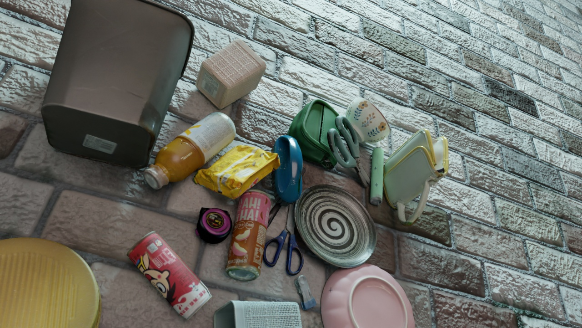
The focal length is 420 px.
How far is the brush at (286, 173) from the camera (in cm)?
78.8
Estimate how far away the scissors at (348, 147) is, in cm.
87.8
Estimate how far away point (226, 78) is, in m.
0.809
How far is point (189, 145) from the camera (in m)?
0.702
